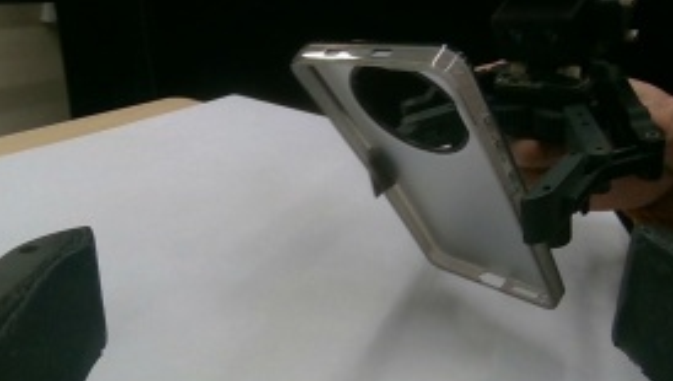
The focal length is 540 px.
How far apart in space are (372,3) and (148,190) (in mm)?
1052

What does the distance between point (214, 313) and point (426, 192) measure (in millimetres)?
130

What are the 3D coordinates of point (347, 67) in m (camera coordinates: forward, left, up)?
(0.200, -0.004, 0.045)

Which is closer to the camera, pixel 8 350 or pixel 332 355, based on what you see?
pixel 8 350

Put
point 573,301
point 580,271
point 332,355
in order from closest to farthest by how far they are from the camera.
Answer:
point 332,355
point 573,301
point 580,271

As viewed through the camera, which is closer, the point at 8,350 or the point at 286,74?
the point at 8,350

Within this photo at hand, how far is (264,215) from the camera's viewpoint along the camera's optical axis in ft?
1.311

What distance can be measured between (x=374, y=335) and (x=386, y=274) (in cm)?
6.6

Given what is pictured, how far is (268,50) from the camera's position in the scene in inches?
59.79

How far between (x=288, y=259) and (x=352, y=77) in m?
0.169

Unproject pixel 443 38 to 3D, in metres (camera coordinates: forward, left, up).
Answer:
(1.285, -0.249, 0.357)

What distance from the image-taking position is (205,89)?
5.463 feet

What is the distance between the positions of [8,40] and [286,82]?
865 mm

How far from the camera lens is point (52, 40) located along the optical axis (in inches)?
67.49

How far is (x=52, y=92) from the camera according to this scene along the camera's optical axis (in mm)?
1762

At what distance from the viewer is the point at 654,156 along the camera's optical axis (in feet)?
0.744

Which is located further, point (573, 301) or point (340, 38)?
point (340, 38)

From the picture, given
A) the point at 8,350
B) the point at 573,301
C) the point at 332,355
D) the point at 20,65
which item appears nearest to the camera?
the point at 8,350

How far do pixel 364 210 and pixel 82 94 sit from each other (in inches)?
49.83

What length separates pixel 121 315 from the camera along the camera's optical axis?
0.892 feet

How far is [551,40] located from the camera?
27.1 centimetres

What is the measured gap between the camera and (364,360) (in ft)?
0.870

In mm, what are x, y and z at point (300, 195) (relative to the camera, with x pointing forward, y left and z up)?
(442, 30, -4)
